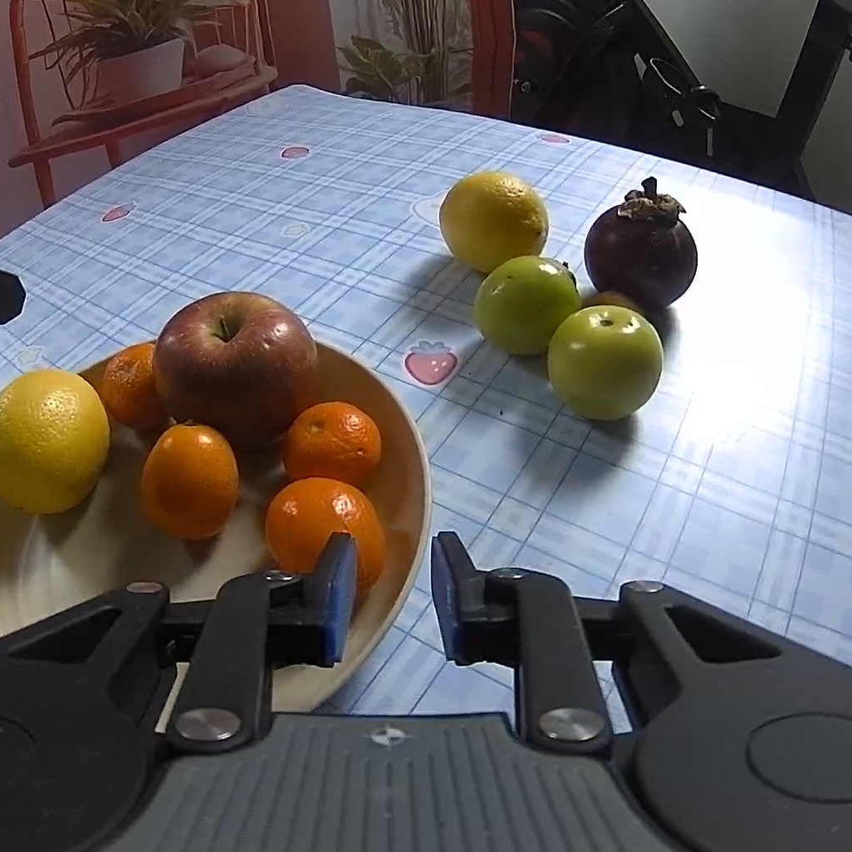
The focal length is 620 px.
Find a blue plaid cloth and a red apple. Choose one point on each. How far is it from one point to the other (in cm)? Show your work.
Blue plaid cloth: at (809, 469), depth ~ 21.6 cm
Red apple: at (236, 365), depth ~ 21.3 cm
Offset in the image plane ~ 23.3 cm
Depth offset = 21.6 - 21.3 = 0.3 cm
Straight-line distance = sqrt(offset in the image plane**2 + depth offset**2) = sqrt(23.3**2 + 0.3**2) = 23.3 cm
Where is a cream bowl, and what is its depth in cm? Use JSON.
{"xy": [3, 577], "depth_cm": 20.4}
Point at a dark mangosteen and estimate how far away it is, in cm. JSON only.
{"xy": [643, 253], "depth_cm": 26.8}
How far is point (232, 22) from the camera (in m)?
0.838
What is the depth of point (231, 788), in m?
0.046
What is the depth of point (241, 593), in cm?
9.3
